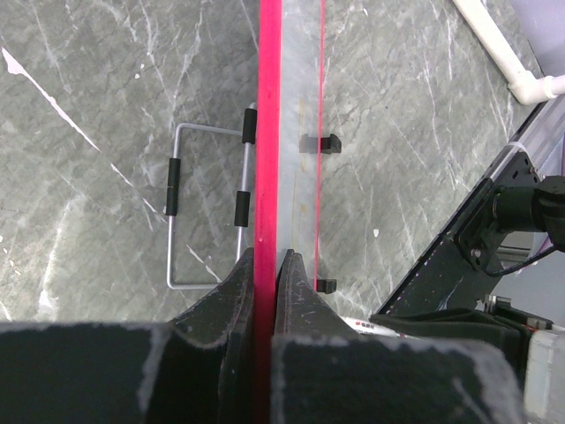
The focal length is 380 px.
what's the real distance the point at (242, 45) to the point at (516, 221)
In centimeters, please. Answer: 42.0 centimeters
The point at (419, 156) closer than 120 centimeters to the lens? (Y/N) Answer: Y
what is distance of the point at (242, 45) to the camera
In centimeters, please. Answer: 38.4 centimeters
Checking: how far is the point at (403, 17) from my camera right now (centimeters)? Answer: 47.9 centimeters
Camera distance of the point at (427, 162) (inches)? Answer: 19.5 inches
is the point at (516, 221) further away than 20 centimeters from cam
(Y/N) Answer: Y
